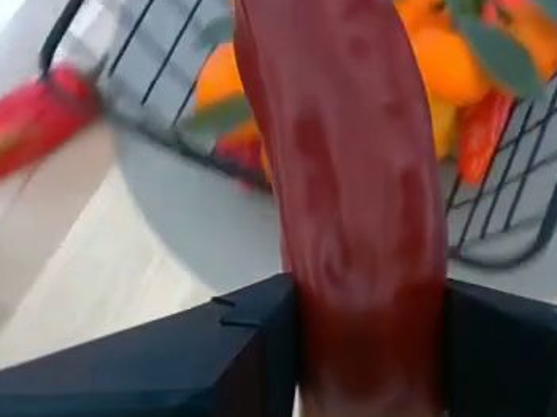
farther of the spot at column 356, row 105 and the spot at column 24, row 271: The spot at column 24, row 271
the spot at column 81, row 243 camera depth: 34.0 cm
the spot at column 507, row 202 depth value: 30.0 cm
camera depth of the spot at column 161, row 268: 32.6 cm
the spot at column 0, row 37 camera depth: 39.8 cm
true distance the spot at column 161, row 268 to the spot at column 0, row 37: 22.2 cm
